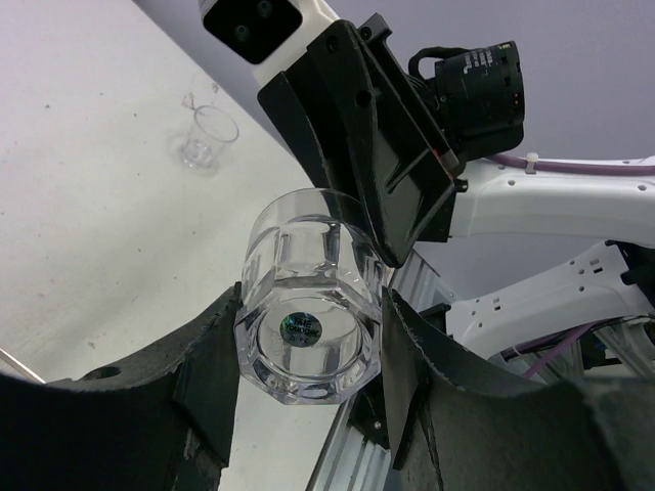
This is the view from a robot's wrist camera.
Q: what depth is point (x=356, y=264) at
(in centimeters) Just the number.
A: 14.2
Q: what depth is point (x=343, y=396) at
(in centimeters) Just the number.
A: 13.5
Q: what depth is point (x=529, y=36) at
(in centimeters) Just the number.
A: 54.4
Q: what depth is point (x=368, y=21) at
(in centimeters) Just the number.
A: 20.2
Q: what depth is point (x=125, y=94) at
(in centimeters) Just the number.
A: 56.1
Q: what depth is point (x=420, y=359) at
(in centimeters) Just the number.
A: 8.1
